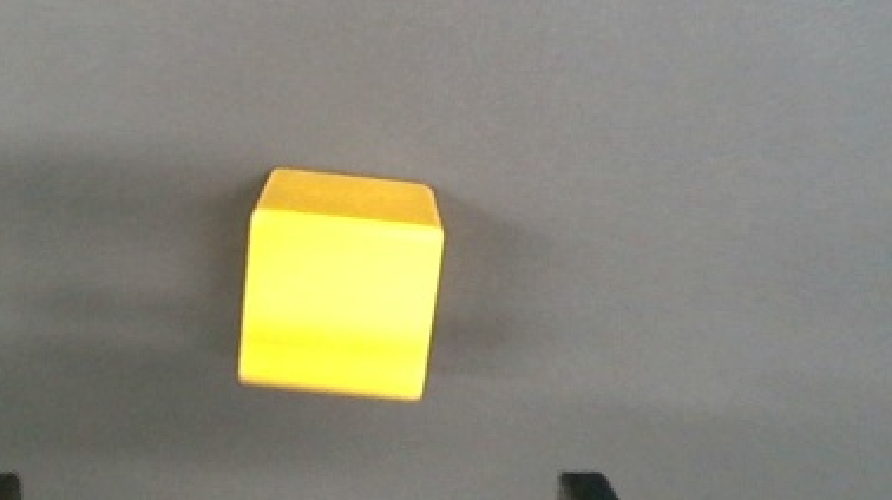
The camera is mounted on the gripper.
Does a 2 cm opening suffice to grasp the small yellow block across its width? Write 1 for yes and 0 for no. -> 0
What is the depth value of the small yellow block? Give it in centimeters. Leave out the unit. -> 23.7
